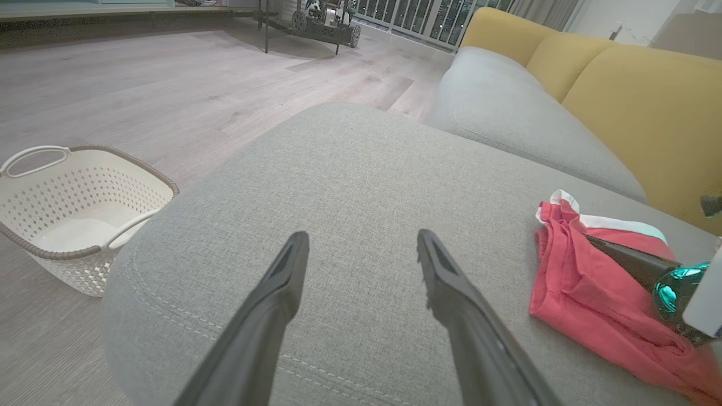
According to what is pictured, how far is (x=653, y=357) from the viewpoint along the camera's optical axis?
0.186 metres

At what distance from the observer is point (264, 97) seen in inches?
52.63

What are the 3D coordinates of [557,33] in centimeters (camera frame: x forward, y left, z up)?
(204.5, -151.8, 140.1)

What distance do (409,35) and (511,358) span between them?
14.378ft

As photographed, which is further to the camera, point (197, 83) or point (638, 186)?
point (197, 83)

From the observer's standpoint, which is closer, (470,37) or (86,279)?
(86,279)

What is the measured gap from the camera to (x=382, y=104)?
66.30 inches

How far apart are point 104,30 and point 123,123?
1268 millimetres

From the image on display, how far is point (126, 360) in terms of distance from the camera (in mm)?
200

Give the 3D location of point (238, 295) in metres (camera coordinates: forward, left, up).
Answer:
(0.196, 0.088, -0.058)

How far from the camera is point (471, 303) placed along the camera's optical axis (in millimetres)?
71

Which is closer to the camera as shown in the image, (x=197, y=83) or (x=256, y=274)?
(x=256, y=274)

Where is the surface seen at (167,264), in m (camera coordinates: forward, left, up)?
(0.204, 0.146, -0.037)

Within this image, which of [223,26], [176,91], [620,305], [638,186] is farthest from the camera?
[223,26]

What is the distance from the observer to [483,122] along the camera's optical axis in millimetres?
690

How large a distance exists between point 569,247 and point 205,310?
0.295 metres

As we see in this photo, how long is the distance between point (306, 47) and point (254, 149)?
2.407m

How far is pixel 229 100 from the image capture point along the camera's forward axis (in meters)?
1.220

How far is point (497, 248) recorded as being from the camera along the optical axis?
0.269 m

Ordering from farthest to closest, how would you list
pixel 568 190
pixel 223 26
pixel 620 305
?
pixel 223 26, pixel 568 190, pixel 620 305

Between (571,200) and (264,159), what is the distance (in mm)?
334

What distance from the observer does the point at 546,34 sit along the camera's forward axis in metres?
2.255
